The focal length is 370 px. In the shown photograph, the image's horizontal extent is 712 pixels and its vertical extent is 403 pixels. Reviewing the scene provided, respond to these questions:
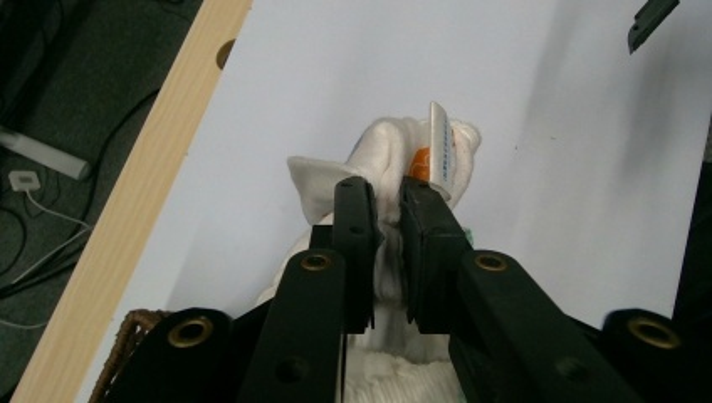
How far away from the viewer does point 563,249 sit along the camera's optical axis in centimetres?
32.1

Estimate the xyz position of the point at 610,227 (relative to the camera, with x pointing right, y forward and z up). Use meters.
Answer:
(0.223, 0.318, -0.023)

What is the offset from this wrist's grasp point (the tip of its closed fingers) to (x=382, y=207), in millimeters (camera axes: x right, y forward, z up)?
(-1, 11, 0)

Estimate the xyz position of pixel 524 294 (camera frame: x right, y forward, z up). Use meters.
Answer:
(0.030, 0.065, -0.017)

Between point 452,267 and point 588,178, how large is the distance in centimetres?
31.5

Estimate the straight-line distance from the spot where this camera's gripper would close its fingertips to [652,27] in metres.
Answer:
0.27

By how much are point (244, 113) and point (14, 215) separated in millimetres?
1485

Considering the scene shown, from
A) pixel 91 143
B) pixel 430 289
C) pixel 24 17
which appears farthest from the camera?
pixel 24 17

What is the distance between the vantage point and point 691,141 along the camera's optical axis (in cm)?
32.3

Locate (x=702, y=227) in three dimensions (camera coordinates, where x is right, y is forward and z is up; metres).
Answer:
(0.290, 0.303, -0.022)

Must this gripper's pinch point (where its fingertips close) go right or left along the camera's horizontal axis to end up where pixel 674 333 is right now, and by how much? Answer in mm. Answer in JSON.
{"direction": "right", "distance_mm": 42}

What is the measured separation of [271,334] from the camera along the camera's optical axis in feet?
0.18

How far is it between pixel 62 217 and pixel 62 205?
45 millimetres

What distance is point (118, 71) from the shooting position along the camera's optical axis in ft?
4.64

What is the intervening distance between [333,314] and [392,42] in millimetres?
401

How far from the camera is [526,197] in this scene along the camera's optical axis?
0.34m

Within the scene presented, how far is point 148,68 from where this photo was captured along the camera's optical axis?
1.39 meters

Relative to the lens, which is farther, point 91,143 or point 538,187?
point 91,143

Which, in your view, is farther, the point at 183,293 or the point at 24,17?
the point at 24,17

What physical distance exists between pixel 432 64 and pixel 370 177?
0.31 meters

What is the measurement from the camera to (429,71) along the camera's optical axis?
0.39 metres

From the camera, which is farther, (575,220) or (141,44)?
(141,44)

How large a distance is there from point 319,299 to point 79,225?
1.56 m

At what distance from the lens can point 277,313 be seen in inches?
2.39

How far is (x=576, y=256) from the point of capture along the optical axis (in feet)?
1.04

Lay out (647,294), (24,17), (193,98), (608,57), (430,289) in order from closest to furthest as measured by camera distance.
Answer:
1. (430,289)
2. (647,294)
3. (608,57)
4. (193,98)
5. (24,17)

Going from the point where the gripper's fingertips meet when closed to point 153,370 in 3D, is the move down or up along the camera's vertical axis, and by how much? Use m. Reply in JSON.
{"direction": "down", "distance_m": 0.022}
